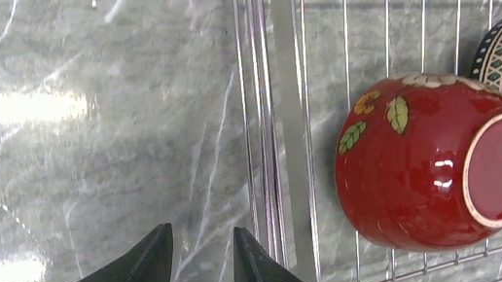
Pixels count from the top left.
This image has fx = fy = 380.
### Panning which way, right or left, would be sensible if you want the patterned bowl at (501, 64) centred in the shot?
right

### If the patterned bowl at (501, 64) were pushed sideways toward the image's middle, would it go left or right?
left

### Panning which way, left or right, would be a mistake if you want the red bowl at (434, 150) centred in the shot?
left

